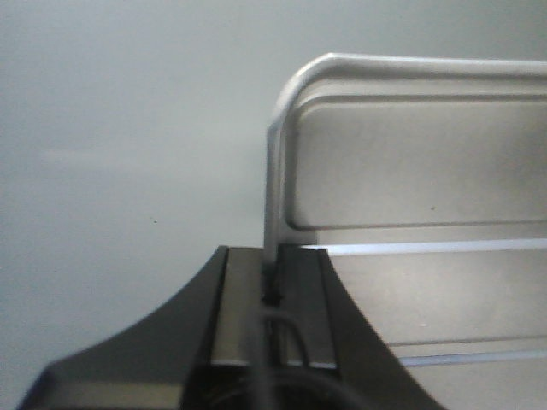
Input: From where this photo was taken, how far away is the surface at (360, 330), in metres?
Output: Close to 0.086 m.
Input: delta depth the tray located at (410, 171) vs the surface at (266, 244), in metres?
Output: 0.021 m more distance.
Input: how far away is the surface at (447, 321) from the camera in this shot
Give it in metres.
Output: Roughly 0.173 m.
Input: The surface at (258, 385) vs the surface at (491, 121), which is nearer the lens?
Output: The surface at (258, 385) is in front.
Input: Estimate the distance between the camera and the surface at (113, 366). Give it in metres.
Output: The surface at (113, 366) sits about 0.067 m away.
